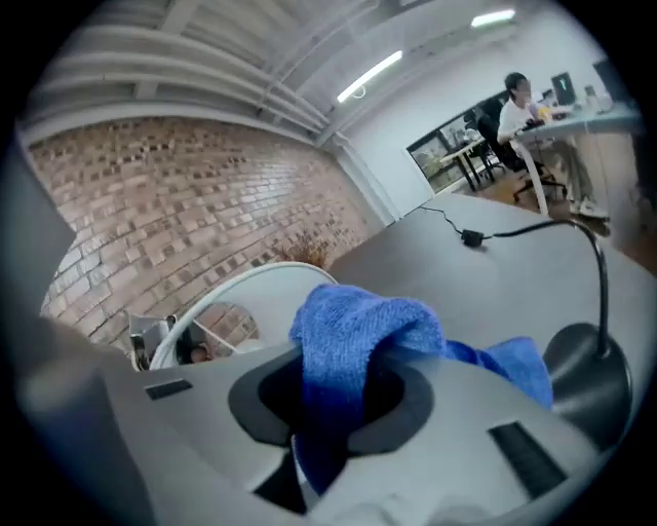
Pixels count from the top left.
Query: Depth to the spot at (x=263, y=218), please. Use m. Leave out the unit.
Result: 0.90
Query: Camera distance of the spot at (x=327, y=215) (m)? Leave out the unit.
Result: 1.58
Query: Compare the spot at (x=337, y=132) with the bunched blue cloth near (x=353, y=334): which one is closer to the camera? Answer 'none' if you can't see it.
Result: bunched blue cloth near (x=353, y=334)
